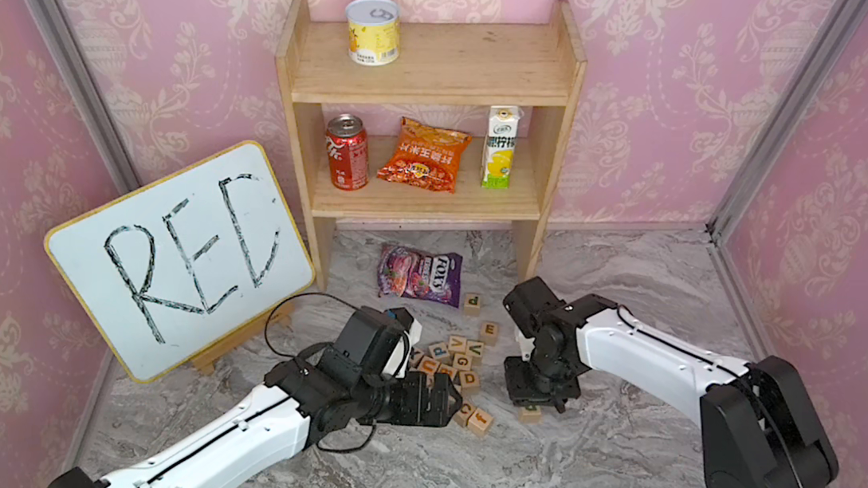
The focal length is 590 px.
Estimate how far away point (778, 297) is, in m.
1.095
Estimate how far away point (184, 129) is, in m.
1.083
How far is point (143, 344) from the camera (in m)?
0.921
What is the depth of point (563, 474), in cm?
90.3
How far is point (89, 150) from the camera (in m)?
1.049
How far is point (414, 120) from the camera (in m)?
1.052
